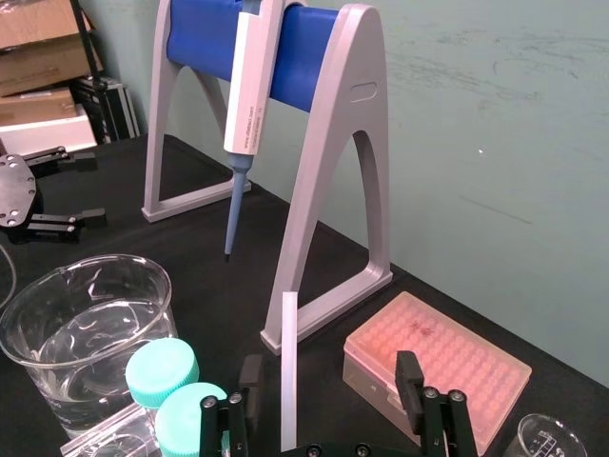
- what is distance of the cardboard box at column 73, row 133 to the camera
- 147.6 cm
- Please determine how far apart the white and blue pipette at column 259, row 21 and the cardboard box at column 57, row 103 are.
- 155.2 cm
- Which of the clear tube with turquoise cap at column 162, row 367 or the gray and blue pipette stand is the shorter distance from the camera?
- the clear tube with turquoise cap
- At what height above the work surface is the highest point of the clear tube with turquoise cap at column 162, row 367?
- 12.3 cm
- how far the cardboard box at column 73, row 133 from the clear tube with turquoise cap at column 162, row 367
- 161.8 cm
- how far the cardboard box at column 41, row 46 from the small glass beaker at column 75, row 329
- 161.7 cm
